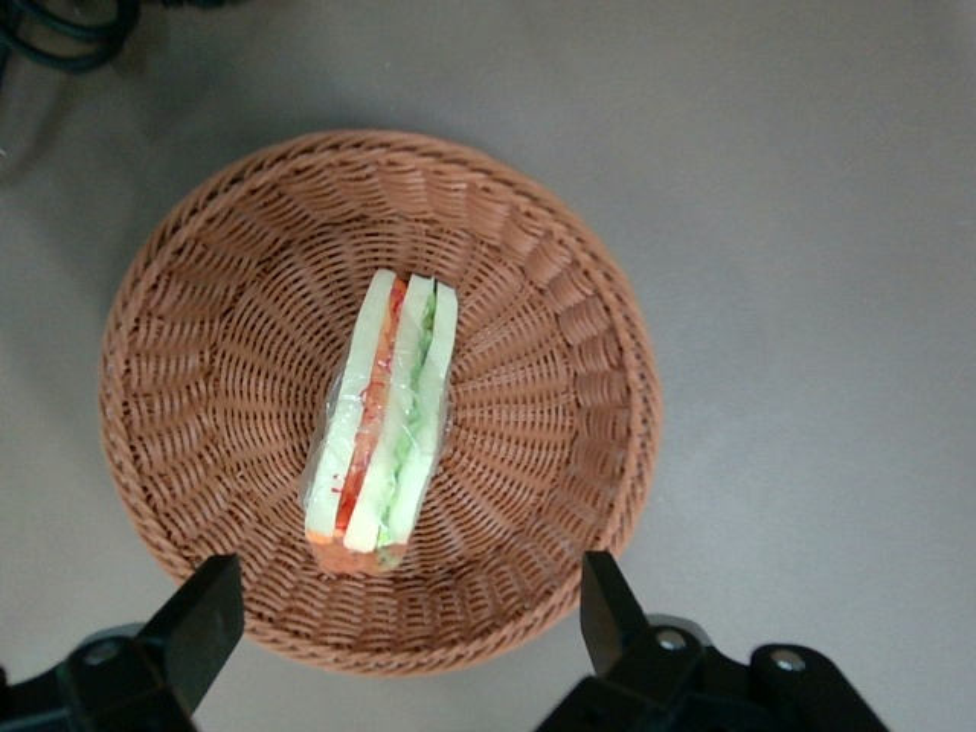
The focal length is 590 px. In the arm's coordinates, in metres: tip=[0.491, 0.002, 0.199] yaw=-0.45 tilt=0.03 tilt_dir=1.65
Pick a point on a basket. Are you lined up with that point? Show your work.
Basket: at (526, 397)
Where the gripper would land: (474, 419)
Gap right in the picture ≈ 0.031 m
Gap up in the picture ≈ 0.013 m
Picture right, in the arm's axes = (cos(yaw), sin(yaw)) = (cos(-0.45), sin(-0.45)) = (0.900, -0.435)
Picture up, in the arm's axes = (-sin(yaw), cos(yaw)) = (0.435, 0.900)
Move = gap right × picture right + gap up × picture up = 0.031 × (0.900, -0.435) + 0.013 × (0.435, 0.900) = (0.034, -0.002) m
Goal = tip + move = (0.491, 0.002) + (0.034, -0.002) = (0.525, 0.000) m
Length of the move = √(0.034² + (-0.002)²) = 0.034 m
Lined up (within 0.02 m)? 0.034 ≥ 0.02, so no
